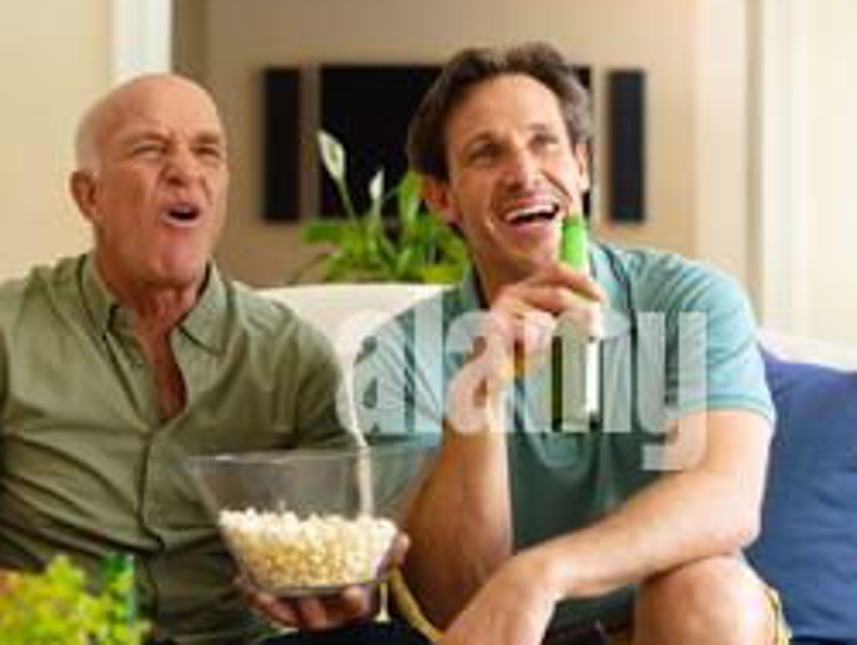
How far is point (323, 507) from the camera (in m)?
1.647
